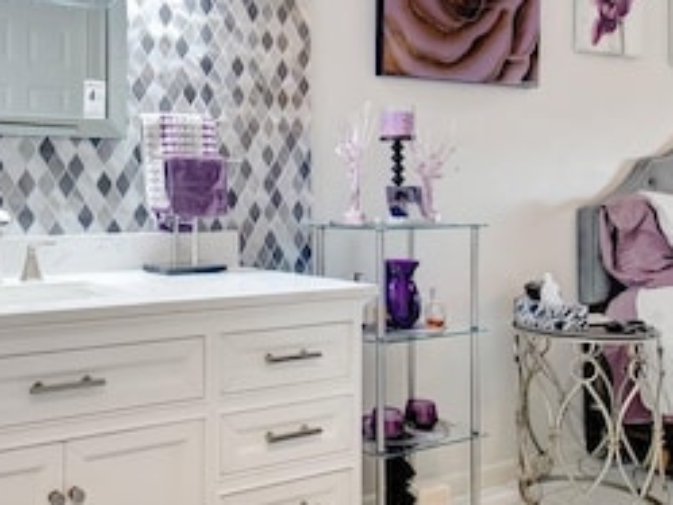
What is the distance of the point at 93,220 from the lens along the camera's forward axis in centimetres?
224

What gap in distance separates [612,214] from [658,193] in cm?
26

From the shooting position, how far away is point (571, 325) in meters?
3.19

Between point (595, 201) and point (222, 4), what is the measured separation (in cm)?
203

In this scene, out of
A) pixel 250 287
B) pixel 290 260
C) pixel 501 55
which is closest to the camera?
pixel 250 287

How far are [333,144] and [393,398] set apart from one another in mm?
935

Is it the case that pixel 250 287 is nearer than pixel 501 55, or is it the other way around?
pixel 250 287

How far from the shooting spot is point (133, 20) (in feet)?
7.54

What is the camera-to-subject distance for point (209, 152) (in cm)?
235

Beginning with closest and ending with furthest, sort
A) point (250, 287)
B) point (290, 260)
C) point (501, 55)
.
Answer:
point (250, 287) → point (290, 260) → point (501, 55)

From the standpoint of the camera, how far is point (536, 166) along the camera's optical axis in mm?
3552

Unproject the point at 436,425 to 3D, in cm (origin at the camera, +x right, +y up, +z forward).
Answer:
(30, -56, 285)

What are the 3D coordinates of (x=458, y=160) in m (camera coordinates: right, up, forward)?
(0.43, 0.35, 3.24)

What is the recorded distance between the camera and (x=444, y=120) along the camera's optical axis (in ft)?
10.4

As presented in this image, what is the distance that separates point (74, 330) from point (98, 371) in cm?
11

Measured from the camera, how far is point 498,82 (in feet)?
10.9

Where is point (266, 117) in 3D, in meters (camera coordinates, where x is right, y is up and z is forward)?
(-0.23, 0.43, 2.61)

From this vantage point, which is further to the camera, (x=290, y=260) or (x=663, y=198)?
(x=663, y=198)

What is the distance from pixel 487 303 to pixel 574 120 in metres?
0.90

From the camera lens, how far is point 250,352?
1909 millimetres

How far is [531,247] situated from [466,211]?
1.39 ft

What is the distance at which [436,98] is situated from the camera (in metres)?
3.14
